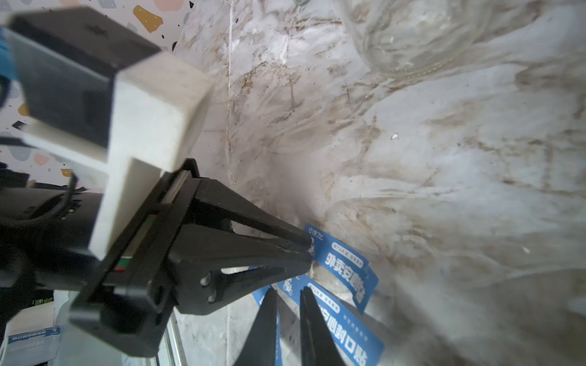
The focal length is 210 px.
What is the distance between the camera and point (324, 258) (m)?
0.139 m.

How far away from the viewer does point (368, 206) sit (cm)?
12.9 cm.

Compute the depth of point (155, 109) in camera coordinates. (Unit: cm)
6.0 cm.

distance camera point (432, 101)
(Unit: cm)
12.0 cm.

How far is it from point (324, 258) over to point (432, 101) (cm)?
11.2 cm.

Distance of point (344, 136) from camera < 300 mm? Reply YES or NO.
YES.

